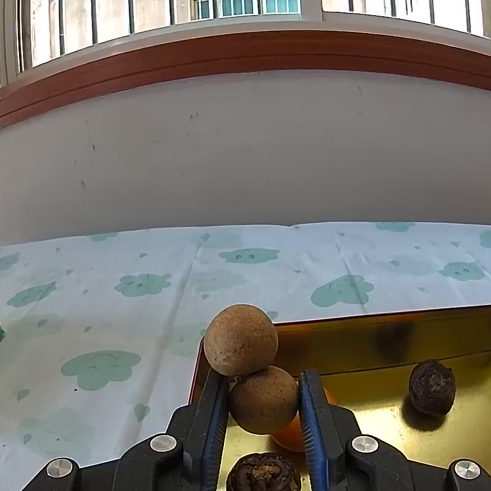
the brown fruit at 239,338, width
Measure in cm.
~2.5cm
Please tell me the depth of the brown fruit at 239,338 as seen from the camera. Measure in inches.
~4.3in
